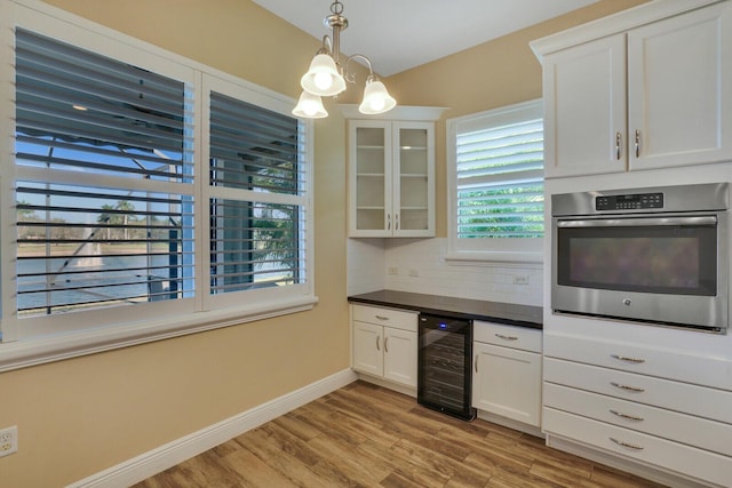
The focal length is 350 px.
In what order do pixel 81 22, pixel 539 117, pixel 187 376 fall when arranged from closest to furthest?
pixel 81 22 < pixel 187 376 < pixel 539 117

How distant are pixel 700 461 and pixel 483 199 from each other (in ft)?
6.87

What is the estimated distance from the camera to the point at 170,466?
2094 mm

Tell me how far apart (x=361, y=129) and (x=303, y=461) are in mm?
2721

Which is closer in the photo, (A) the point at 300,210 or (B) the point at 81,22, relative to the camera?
(B) the point at 81,22

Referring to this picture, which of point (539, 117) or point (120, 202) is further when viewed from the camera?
point (539, 117)

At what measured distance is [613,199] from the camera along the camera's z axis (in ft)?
6.64

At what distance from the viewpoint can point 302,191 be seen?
9.57 ft

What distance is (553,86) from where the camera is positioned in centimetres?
222

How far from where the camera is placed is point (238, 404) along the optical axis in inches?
97.2

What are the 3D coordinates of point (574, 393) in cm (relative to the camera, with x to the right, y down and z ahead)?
(126, 90, 213)

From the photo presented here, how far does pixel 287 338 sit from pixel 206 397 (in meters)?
0.70

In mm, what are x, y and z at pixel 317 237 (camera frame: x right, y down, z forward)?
(-418, -59, 3039)

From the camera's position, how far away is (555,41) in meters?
2.18

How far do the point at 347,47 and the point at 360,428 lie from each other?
3.15 m

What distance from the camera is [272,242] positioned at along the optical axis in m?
2.69

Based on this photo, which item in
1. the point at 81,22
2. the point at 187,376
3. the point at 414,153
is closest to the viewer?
the point at 81,22

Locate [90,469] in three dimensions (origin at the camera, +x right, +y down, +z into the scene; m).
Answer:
(-1.41, 1.16, 1.81)

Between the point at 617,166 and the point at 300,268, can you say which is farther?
the point at 300,268

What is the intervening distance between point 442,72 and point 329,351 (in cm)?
279

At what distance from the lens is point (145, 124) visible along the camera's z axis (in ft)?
6.61

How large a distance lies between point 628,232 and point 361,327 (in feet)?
7.03

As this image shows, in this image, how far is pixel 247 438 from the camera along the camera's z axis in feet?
7.93
